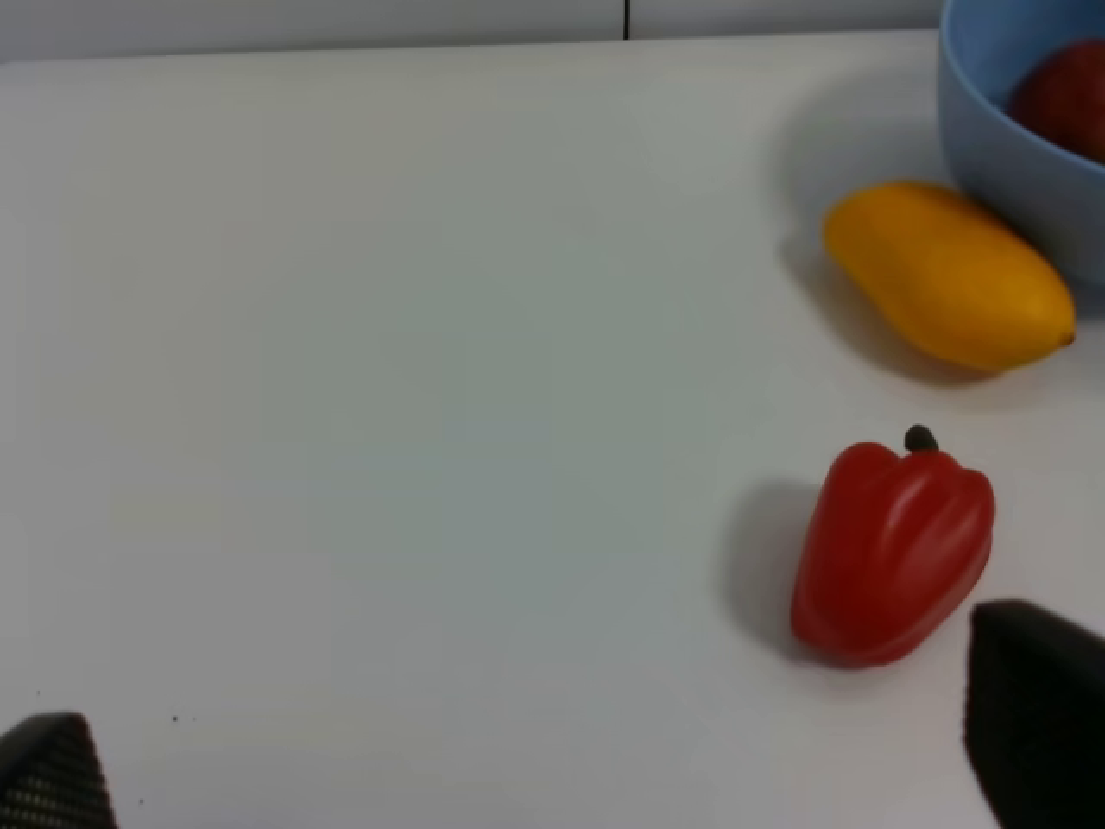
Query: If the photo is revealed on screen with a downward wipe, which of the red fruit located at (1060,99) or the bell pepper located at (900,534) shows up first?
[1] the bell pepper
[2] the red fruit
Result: [2] the red fruit
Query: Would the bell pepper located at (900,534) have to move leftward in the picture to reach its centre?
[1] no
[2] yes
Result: [2] yes
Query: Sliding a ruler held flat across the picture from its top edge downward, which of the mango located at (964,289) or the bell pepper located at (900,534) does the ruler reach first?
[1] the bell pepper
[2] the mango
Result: [2] the mango
